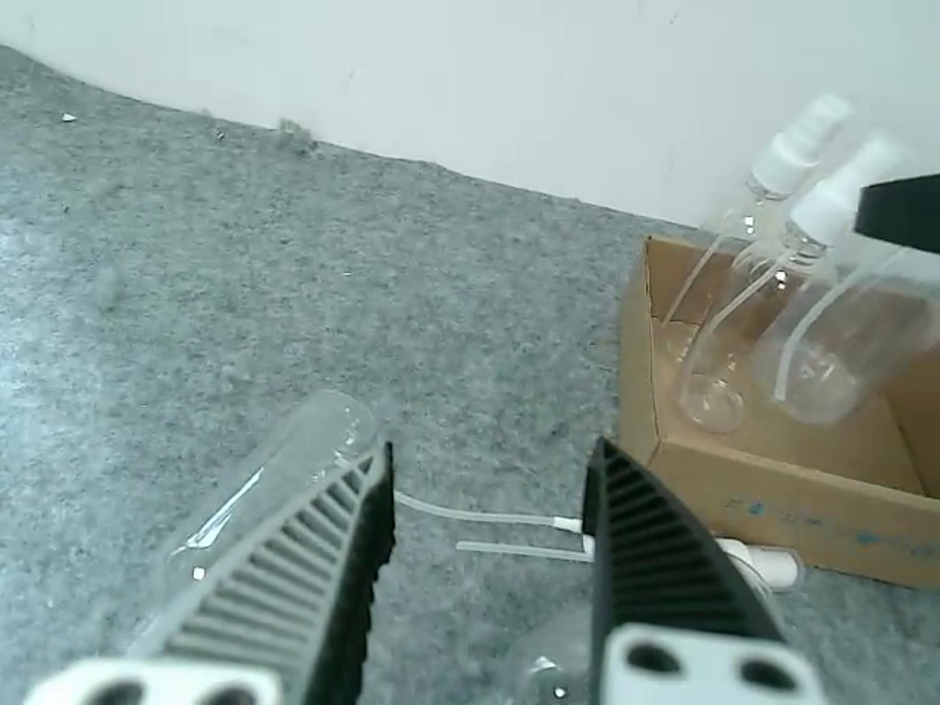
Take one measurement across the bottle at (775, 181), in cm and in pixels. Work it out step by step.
Real span ~ 15.0 cm
Edges: (662, 319), (842, 101)
Span in pixels = sqrt((842 - 662)**2 + (319 - 101)**2) = 283 px
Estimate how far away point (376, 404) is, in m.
0.324
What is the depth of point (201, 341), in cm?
34.1
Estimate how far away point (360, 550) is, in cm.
10.1
